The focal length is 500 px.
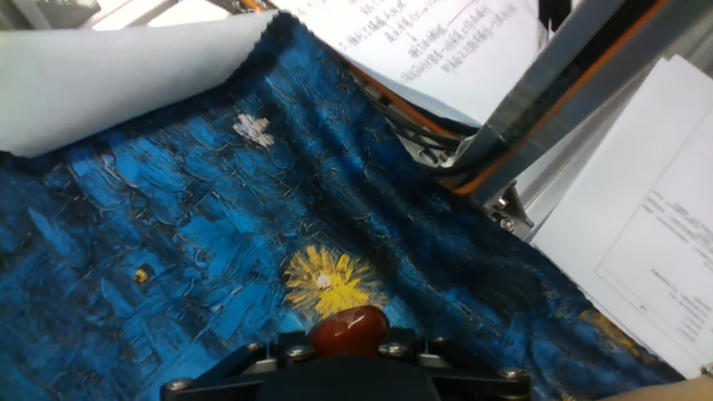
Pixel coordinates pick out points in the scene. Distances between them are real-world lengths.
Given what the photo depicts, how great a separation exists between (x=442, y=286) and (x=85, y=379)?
0.206 m

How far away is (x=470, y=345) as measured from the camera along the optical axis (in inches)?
11.61

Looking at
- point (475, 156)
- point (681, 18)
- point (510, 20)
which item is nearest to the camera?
point (681, 18)

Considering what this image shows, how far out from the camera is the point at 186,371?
0.918 ft

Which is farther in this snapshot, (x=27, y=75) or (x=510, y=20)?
(x=510, y=20)

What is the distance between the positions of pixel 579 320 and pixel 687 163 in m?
0.151

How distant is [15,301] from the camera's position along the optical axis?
0.281 metres

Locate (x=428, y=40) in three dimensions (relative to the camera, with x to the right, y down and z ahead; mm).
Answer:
(49, -112, 366)

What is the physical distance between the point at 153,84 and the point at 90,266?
4.47 inches

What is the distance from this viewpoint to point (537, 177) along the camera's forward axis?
348 millimetres

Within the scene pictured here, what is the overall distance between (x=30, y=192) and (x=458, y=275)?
0.859ft

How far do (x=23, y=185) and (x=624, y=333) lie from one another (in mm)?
377

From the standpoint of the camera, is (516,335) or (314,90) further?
(314,90)

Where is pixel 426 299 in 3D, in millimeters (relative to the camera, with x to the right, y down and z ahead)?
(40, 62, 303)

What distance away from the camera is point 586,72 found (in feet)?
0.570

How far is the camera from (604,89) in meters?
0.174

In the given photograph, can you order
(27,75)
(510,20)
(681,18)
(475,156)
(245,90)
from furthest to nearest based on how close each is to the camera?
(510,20), (245,90), (27,75), (475,156), (681,18)

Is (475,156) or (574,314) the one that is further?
(574,314)

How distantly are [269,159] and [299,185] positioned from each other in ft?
0.086

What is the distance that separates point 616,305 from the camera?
1.052 ft

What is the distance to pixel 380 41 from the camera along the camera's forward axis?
358 millimetres

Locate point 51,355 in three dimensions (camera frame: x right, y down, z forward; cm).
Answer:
(-16.8, 8.7, 27.5)

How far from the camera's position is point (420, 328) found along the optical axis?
302mm
